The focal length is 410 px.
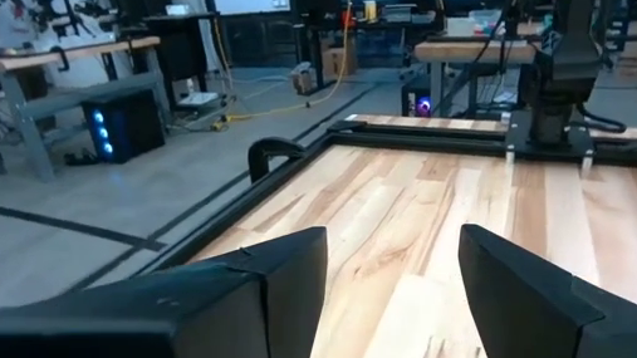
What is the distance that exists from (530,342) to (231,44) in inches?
216.68

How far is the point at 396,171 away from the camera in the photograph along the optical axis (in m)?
0.631

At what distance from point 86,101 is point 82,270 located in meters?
1.668

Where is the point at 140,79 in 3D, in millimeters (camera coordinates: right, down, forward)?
(-1477, -829, 3507)

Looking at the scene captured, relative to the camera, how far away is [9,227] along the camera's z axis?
2.425 meters

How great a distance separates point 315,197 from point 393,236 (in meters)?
0.147

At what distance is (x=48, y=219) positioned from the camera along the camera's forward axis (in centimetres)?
248.3

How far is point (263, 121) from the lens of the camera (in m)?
3.910

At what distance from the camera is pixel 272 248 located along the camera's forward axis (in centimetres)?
8.9

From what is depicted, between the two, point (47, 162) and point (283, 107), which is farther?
point (283, 107)

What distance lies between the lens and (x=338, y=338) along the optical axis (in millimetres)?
339

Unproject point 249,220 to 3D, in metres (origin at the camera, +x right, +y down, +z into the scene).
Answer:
(-0.087, 0.053, 0.532)

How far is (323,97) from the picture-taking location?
456.5cm

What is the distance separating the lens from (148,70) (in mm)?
3626

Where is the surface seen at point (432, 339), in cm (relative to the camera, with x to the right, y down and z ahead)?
(9.4, 13.1, 32.5)

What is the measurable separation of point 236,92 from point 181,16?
4.265ft

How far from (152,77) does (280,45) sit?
6.534 feet

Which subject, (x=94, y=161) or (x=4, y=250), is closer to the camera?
(x=4, y=250)

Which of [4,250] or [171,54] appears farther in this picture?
[171,54]

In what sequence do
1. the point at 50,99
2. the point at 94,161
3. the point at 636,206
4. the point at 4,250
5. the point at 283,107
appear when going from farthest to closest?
the point at 283,107 > the point at 94,161 > the point at 50,99 > the point at 4,250 > the point at 636,206

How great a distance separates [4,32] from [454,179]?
3606mm

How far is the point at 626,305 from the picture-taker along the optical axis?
5.8 cm

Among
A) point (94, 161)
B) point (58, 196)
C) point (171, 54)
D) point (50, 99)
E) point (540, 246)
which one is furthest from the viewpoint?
point (171, 54)
